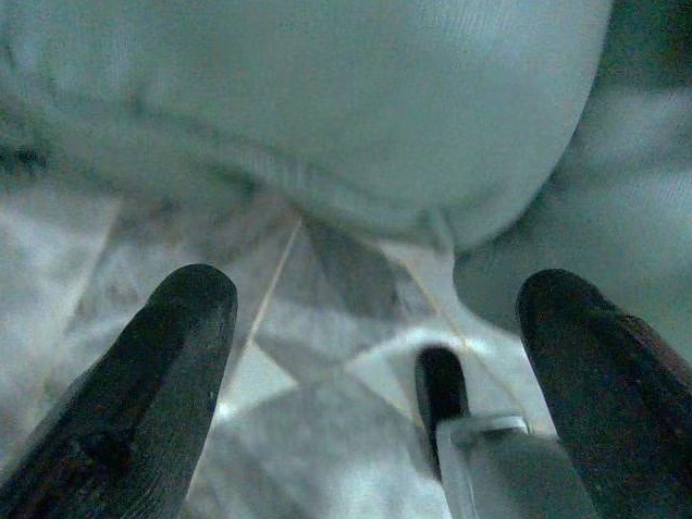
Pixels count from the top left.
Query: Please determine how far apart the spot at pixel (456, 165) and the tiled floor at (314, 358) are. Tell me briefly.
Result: About 21.2in.
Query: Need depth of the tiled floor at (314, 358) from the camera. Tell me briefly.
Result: Estimated at 25.4in.
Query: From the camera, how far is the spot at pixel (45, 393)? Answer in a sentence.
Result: The camera is 27.6in from the spot at pixel (45, 393).
